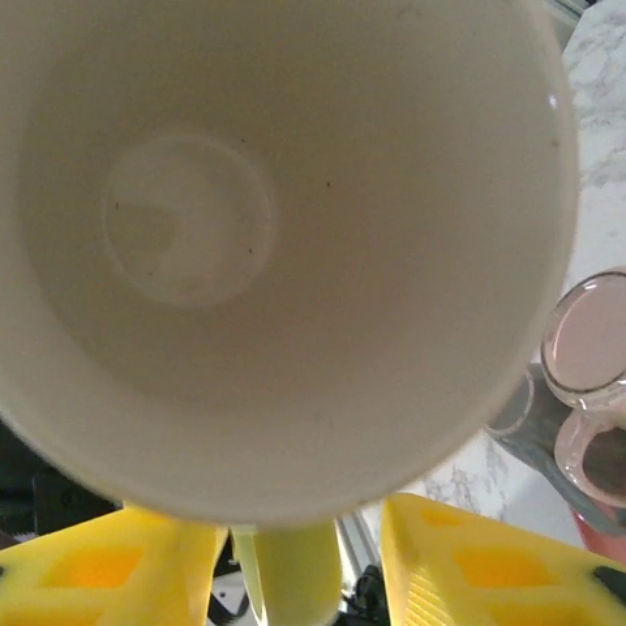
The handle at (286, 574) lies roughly 10 millimeters from the fingertips.
